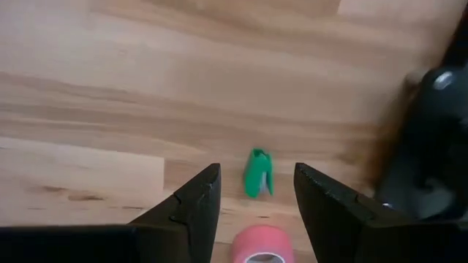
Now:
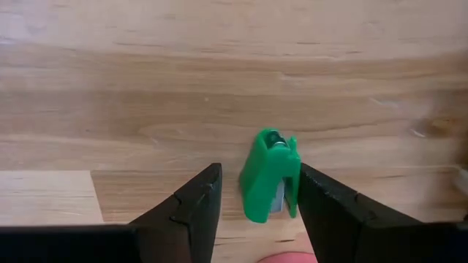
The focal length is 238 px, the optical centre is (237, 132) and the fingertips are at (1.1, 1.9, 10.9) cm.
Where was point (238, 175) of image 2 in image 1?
[243, 170]
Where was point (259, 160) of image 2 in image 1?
[253, 162]
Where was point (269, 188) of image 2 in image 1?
[257, 176]
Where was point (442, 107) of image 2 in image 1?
[351, 149]
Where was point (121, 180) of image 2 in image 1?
[180, 166]
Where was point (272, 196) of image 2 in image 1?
[258, 180]
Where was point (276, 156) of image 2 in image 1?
[260, 161]
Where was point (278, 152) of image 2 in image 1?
[261, 159]
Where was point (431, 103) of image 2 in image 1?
[344, 145]
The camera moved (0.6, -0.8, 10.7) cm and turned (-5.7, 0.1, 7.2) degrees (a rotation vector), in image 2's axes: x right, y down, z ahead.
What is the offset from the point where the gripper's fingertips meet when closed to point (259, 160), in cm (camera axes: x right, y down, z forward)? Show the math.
Match in image 1: (253, 162)
Lens distortion: small
Without the rotation = (253, 162) rotated by (5.7, -0.1, -7.2) degrees = (255, 136)
Shift in y = 136 - 160 = -24 px
Pixels from centre = 136 - 132 = 4 px
Depth = (focal length * move down - pixels from centre * move ahead) / shift = (238 * (-0.8) - 4 * 10.7) / (-24) = (-190.4 - 42.8) / (-24) = -233.2 / (-24) = 9.7 cm
Right of the camera = (x - centre x) * depth / focal length = (259 - 237) * 9.7 / 238 = 0.9 cm
Down from the camera = (y - centre y) * depth / focal length = (160 - 132) * 9.7 / 238 = 1.1 cm
From the fingertips = (right, down, depth) - fingertips = (0.9, 1.1, 9.7) - (1.1, 1.9, 10.9) = (-0.2, -0.8, -1.2) cm
If I closed now, would that point be between the fingertips? maybe
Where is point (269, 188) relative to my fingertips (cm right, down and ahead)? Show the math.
Match in image 1: (257, 176)
Lens distortion: small
Without the rotation = (257, 176) rotated by (5.7, -0.1, -7.2) degrees = (260, 149)
Shift in y = 149 - 188 = -39 px
Pixels from centre = 149 - 132 = 17 px
Depth = (focal length * move down - pixels from centre * move ahead) / shift = (238 * (-0.8) - 17 * 10.7) / (-39) = (-190.4 - 181.9) / (-39) = -372.3 / (-39) = 9.5 cm
Right of the camera = (x - centre x) * depth / focal length = (269 - 237) * 9.5 / 238 = 1.3 cm
Down from the camera = (y - centre y) * depth / focal length = (188 - 132) * 9.5 / 238 = 2.2 cm
From the fingertips = (right, down, depth) - fingertips = (1.3, 2.2, 9.5) - (1.1, 1.9, 10.9) = (0.2, 0.3, -1.4) cm
If I closed now, would that point be between the fingertips? yes
